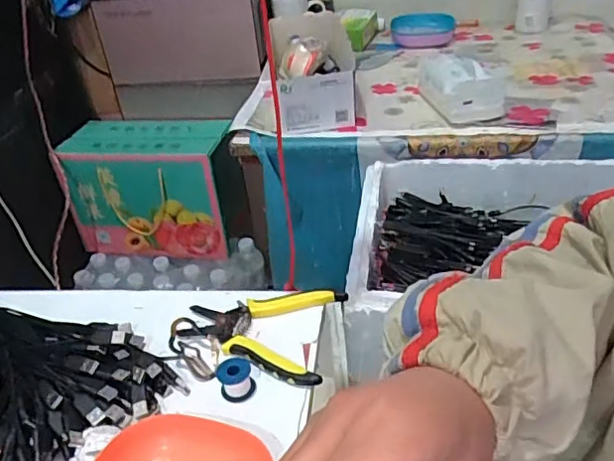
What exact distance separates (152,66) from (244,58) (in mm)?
183

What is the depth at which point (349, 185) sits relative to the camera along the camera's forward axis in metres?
0.895

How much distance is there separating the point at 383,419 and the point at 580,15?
4.074ft

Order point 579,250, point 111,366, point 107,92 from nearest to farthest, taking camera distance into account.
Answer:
point 579,250, point 111,366, point 107,92

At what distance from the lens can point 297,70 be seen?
36.98 inches

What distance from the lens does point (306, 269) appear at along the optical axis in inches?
37.94

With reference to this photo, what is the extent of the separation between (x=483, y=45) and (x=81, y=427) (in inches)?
41.24

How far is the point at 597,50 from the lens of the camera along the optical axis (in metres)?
1.078

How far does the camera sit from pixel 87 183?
1.069 metres

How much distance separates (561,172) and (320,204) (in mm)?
364

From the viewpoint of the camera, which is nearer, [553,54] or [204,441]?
[204,441]

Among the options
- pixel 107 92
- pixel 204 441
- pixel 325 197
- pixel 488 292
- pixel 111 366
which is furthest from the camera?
pixel 107 92

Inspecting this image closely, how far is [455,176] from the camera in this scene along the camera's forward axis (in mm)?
840

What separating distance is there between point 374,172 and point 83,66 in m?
0.631

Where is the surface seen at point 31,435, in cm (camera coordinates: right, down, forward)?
(-21.5, 16.0, 43.6)

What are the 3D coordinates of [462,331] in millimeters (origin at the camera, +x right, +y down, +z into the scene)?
(75, 48, 269)

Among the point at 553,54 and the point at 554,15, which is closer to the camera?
the point at 553,54

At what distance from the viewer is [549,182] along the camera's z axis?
817 mm

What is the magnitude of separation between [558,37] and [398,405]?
1148 millimetres

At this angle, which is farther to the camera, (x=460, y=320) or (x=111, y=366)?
(x=111, y=366)

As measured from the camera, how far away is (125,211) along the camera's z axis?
3.566ft

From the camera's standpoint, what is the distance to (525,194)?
0.832 metres

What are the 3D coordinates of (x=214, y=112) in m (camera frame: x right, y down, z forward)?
(-0.191, -0.243, 1.156)
